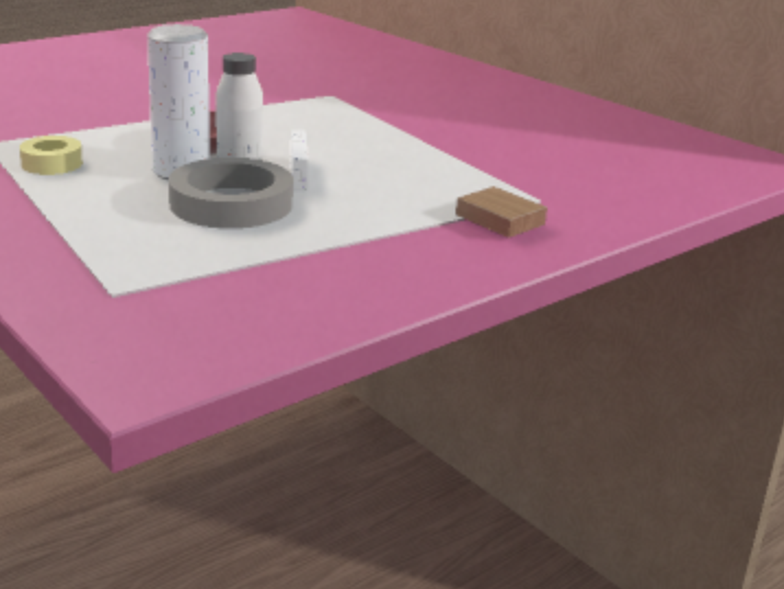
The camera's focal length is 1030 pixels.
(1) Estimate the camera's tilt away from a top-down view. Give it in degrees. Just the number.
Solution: 63
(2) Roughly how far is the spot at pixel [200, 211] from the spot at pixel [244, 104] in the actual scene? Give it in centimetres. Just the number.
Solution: 13.0
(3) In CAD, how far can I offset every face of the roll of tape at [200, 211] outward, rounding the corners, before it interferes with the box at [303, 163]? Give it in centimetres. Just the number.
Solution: 1.0
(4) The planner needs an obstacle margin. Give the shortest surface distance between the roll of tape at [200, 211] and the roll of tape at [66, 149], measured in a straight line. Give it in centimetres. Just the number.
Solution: 11.5
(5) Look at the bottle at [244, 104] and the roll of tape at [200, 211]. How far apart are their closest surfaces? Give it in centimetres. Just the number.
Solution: 1.0
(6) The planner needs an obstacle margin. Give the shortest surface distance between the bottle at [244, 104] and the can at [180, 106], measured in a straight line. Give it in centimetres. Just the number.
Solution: 0.7
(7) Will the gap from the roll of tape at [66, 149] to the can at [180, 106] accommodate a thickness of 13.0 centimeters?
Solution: nope
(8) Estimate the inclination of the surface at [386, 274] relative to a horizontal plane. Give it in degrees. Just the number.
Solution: 0
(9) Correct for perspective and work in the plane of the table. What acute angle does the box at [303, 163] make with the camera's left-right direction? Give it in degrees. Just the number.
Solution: 84
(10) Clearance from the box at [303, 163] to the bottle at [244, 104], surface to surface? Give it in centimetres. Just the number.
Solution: 2.7
